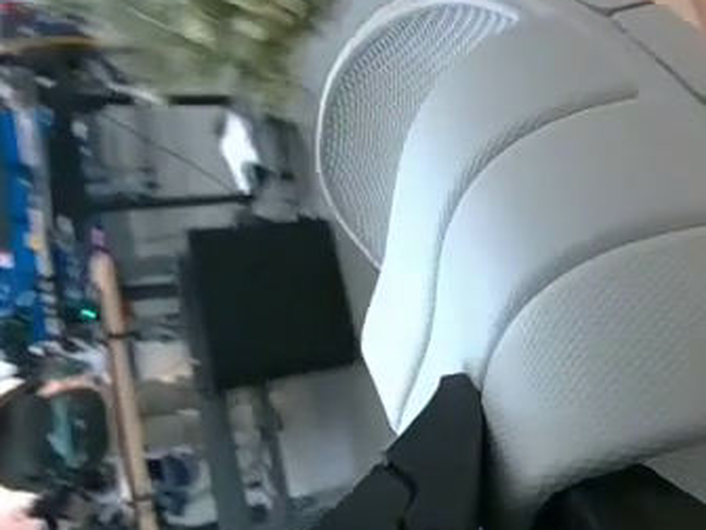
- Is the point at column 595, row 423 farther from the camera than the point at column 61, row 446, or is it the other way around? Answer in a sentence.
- Between the point at column 595, row 423 and the point at column 61, row 446, the one lying at greater depth is the point at column 61, row 446.
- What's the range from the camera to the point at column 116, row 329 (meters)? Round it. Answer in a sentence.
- The point at column 116, row 329 lies at roughly 2.7 m from the camera.
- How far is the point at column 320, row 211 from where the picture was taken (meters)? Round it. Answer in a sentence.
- The distance between the camera and the point at column 320, row 211 comes out to 2.9 m.
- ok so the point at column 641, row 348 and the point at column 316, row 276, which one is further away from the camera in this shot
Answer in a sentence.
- Between the point at column 641, row 348 and the point at column 316, row 276, the greater distance from the camera belongs to the point at column 316, row 276.
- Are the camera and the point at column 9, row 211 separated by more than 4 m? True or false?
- false
